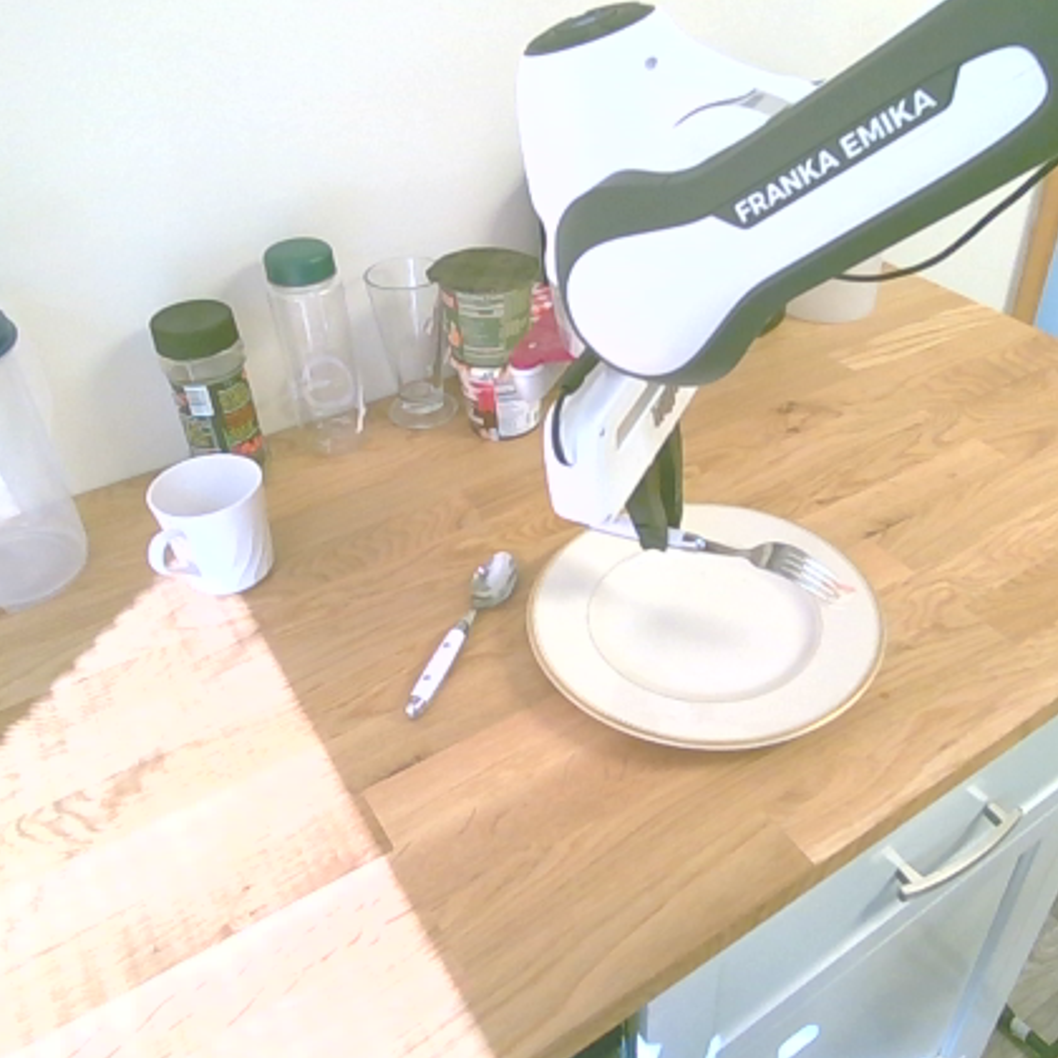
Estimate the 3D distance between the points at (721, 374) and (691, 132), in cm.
11.1
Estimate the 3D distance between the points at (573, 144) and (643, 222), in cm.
11.4
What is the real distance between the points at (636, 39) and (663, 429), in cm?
24.0
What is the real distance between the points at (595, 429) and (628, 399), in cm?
4.0
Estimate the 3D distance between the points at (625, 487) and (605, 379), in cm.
6.8
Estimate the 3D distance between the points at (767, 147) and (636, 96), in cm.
13.7
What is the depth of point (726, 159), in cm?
38.2
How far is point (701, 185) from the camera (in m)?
0.381
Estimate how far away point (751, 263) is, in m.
0.386
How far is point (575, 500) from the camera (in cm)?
57.2
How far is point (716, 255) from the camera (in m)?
0.390
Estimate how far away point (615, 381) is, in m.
0.565
